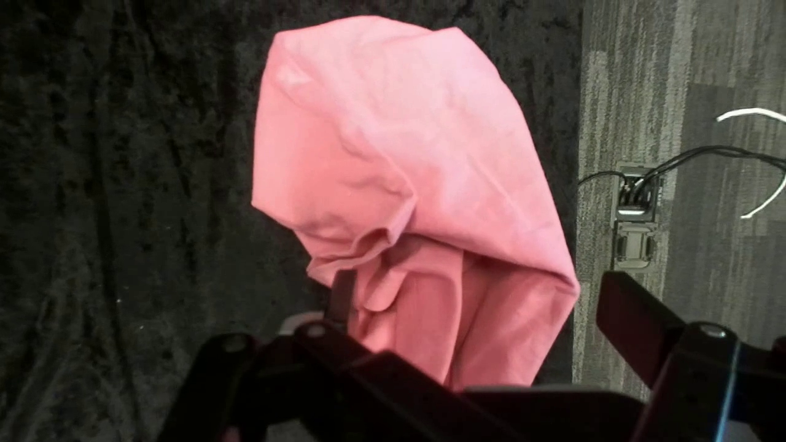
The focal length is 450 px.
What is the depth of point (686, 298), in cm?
123.8
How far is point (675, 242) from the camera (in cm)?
118.7
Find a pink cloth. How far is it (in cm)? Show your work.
Position in the image: (406, 135)
Edges: (300, 241), (541, 166)
Span in the image = sqrt((541 - 300)^2 + (241 - 166)^2) = 252 px
Real span ≈ 13.1 cm
Distance = focal length * real span / span in the image = 450 * 13.1 / 252 = 23.4 cm
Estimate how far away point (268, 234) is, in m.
0.257
